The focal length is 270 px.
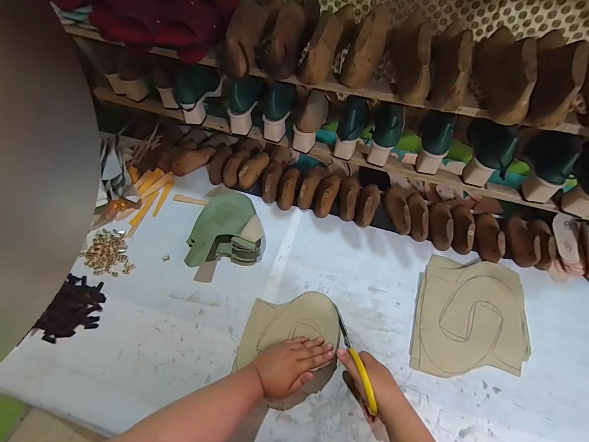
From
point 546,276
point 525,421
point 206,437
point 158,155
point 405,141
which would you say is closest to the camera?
point 206,437

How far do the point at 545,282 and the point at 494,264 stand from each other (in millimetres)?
112

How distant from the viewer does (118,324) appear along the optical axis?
1.995ft

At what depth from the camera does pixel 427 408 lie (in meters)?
0.516

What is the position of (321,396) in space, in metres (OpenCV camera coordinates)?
(0.053, 0.340, 0.530)

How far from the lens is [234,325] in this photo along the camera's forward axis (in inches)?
23.56

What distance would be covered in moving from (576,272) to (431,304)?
0.352m

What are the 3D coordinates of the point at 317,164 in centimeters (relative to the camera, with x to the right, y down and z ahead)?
(8.6, -20.7, 100.6)

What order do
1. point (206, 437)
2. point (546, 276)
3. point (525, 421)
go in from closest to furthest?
1. point (206, 437)
2. point (525, 421)
3. point (546, 276)

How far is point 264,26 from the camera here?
1.848ft

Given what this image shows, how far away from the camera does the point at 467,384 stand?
0.530 metres

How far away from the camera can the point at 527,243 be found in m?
0.636

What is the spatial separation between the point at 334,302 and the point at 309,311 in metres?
0.063

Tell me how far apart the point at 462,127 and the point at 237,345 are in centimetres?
73.8

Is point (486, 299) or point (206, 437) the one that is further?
point (486, 299)

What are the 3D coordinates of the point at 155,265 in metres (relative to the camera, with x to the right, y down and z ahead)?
(-0.345, 0.111, 0.675)

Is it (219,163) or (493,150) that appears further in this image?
(219,163)

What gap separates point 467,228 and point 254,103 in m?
0.617

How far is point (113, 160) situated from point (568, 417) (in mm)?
1124

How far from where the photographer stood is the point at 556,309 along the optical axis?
0.596m

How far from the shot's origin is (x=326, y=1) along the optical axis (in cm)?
72.5

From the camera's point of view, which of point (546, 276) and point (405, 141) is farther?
point (405, 141)

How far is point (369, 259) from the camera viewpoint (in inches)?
26.13
